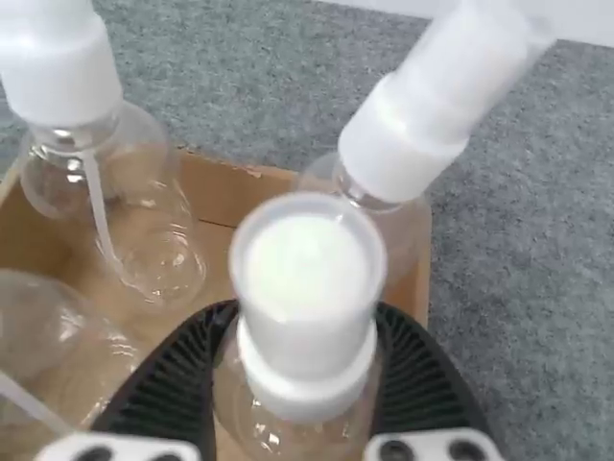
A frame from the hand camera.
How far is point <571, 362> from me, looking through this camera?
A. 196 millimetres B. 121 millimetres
A
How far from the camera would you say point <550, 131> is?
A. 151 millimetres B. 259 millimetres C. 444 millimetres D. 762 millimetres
B
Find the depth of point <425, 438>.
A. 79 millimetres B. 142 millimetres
A
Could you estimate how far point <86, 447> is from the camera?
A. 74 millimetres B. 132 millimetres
A
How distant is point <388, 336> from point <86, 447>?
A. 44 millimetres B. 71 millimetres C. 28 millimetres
B
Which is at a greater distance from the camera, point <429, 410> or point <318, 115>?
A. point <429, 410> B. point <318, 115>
B
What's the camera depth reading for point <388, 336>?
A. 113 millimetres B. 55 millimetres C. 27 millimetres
A
